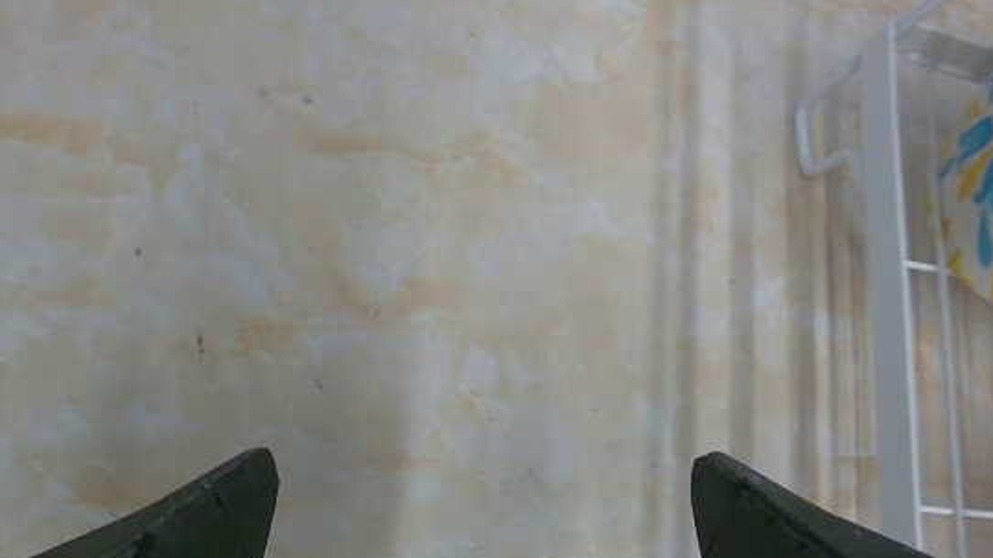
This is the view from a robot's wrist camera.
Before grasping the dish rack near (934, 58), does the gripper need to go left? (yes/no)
no
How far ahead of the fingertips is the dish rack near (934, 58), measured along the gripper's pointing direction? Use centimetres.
I'd say 18.3 cm.
